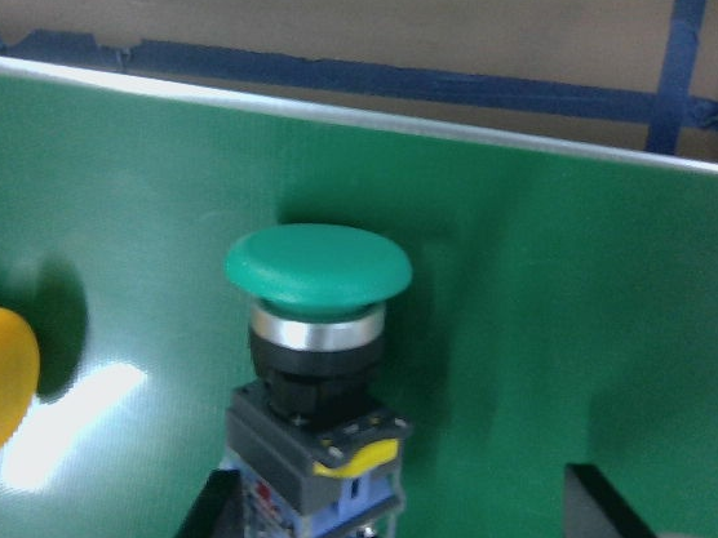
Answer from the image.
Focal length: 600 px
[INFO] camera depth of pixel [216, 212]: 139 millimetres.
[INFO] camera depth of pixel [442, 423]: 151 millimetres.
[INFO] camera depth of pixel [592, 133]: 199 millimetres.
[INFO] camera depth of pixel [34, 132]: 136 millimetres.
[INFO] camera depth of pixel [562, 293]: 140 millimetres.
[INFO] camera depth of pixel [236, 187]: 137 millimetres.
